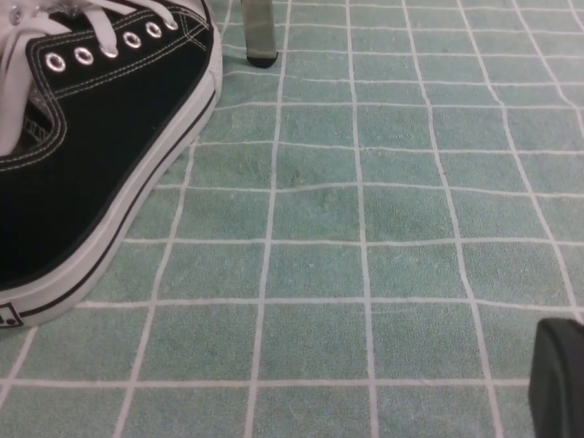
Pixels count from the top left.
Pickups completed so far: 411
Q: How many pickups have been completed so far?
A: So far, 411 pickups have been completed.
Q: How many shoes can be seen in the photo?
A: One
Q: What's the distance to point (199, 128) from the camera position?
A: About 32.7 cm.
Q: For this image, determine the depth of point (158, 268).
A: About 25.5 cm.
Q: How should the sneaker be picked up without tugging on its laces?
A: Grip it by its sides
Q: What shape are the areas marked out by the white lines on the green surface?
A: Four-sided, roughly square
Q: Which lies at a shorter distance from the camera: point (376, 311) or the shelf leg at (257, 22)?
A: Point (376, 311).
